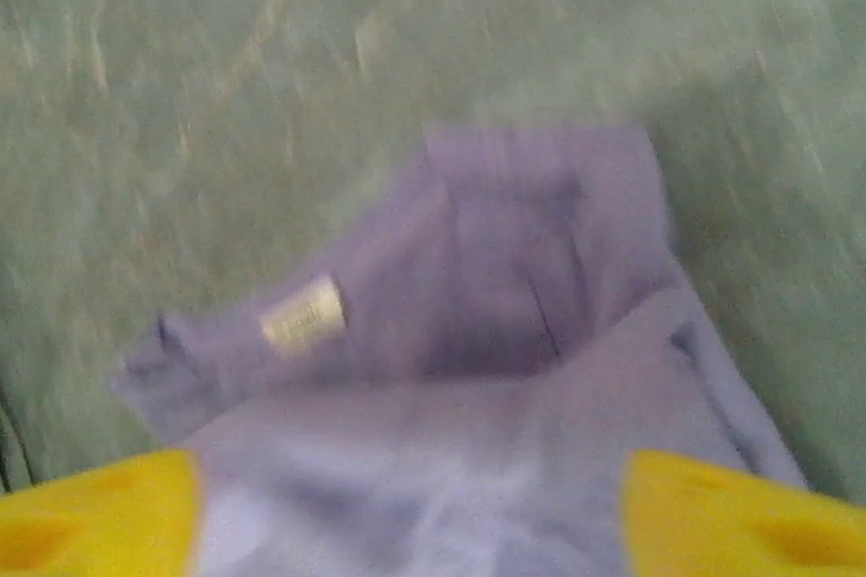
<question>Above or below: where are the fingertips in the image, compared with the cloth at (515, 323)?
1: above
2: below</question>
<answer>2</answer>
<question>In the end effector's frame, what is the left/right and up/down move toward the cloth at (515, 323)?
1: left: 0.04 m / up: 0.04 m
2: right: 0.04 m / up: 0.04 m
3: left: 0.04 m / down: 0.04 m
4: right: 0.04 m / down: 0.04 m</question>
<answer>4</answer>
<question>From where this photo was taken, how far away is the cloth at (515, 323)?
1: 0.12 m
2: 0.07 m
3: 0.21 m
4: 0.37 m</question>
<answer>3</answer>
